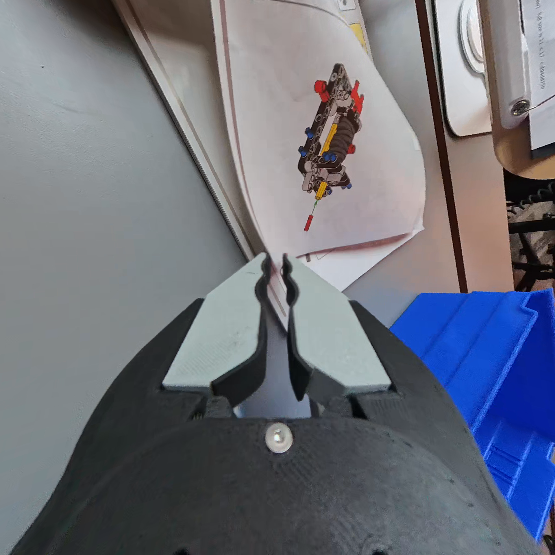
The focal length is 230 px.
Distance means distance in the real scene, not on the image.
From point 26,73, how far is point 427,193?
334 millimetres

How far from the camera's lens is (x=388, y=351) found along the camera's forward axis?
0.243ft

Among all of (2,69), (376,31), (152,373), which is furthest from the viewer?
(376,31)

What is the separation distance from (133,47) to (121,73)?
0.018 m

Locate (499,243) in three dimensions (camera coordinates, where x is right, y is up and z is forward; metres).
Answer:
(0.357, 0.054, 0.375)

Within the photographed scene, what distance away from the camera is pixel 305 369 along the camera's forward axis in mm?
70

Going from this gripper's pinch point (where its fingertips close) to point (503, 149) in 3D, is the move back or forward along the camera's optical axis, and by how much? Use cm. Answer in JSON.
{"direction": "forward", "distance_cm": 8.1}

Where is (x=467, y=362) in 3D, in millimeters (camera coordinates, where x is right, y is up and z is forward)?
(138, -62, 169)

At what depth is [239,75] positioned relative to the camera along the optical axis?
0.437ft

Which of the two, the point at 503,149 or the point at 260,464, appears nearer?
the point at 260,464

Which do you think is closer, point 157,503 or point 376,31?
point 157,503

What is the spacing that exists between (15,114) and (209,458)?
16.8 centimetres

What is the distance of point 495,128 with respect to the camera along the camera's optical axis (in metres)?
0.230

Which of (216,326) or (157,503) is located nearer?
(157,503)

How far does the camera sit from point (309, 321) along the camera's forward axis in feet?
0.281

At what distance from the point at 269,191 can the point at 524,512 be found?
0.385m

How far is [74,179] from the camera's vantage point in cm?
12.0

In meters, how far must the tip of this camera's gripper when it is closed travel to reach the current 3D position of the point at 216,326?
0.080

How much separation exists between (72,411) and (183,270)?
0.094 metres

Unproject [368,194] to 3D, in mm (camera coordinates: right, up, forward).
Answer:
(78, 71, 199)

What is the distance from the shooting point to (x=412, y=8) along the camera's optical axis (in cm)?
24.0

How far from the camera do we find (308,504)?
0.135ft

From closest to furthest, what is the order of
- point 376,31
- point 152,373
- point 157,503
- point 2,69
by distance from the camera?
point 157,503 < point 152,373 < point 2,69 < point 376,31

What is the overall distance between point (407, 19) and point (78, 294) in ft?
1.237

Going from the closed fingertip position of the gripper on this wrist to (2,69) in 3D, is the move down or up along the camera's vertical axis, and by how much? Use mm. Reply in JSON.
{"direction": "up", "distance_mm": 81}

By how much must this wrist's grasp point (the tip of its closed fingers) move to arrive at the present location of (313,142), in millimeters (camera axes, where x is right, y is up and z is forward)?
(26, 83, 13)

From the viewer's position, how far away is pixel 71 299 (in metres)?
0.122
